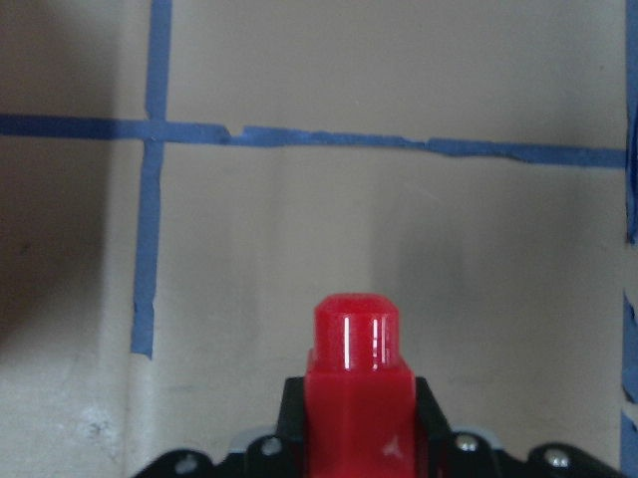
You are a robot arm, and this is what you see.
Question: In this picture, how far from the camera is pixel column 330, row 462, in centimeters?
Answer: 13.5 cm or so.

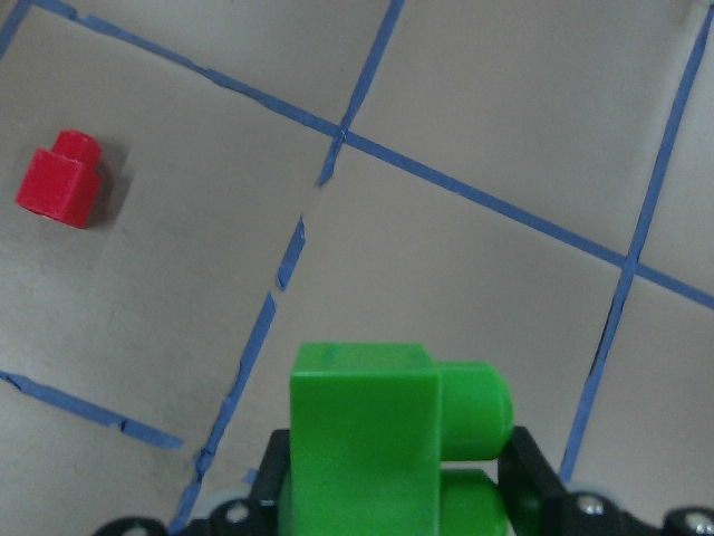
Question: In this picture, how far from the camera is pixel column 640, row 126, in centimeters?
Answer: 41.3 cm or so.

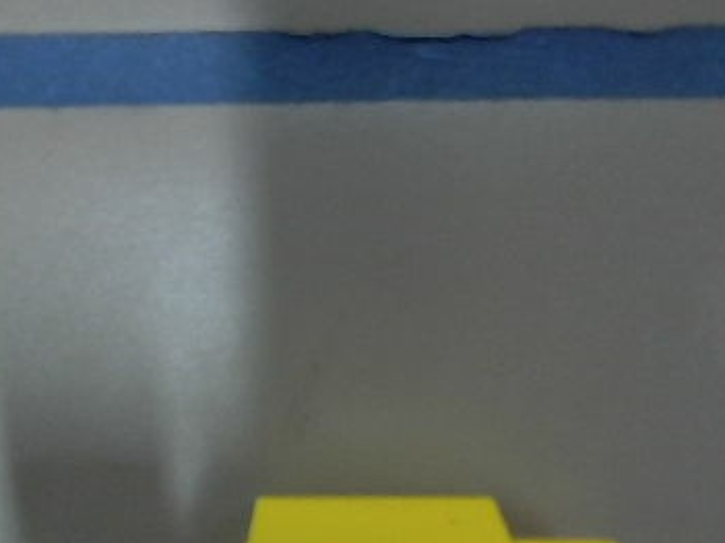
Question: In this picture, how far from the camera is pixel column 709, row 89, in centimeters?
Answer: 14.7 cm or so.

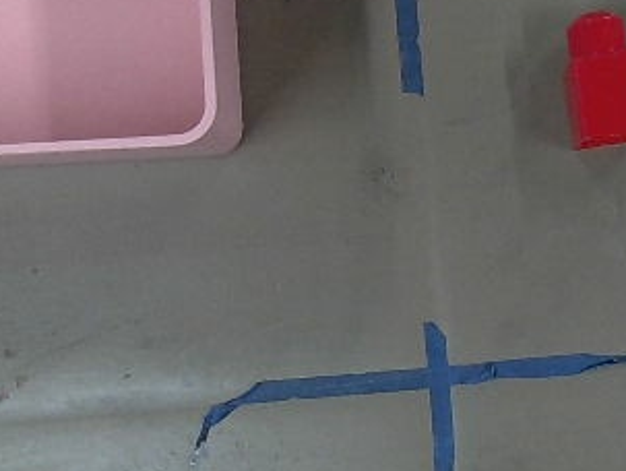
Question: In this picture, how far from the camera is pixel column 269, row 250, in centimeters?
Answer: 46.4 cm or so.

